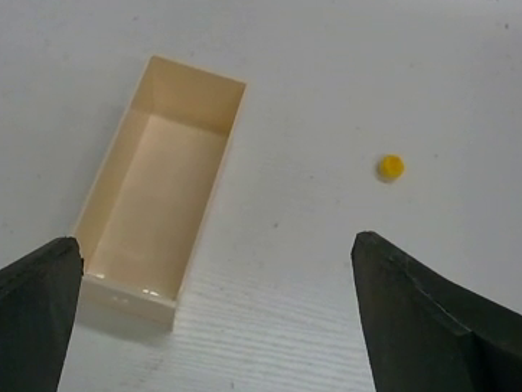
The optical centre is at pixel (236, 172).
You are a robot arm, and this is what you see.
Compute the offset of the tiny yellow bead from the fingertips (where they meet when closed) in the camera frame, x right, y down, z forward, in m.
0.130, -0.023, 0.307

